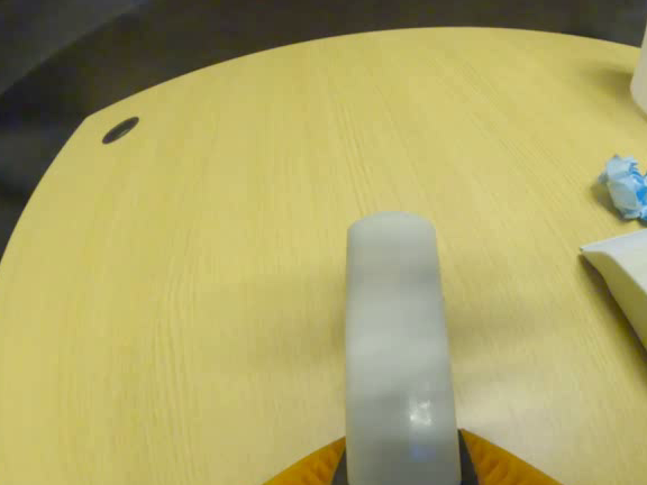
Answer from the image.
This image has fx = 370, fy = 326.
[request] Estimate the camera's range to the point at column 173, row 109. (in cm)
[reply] 37.7 centimetres
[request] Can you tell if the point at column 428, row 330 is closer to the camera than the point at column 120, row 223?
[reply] Yep
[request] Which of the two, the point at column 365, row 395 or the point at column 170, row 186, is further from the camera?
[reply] The point at column 170, row 186
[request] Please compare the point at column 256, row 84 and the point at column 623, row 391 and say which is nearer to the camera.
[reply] The point at column 623, row 391
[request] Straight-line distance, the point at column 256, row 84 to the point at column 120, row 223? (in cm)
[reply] 22.6 centimetres
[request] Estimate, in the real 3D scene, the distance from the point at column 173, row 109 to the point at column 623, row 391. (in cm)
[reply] 49.5 centimetres
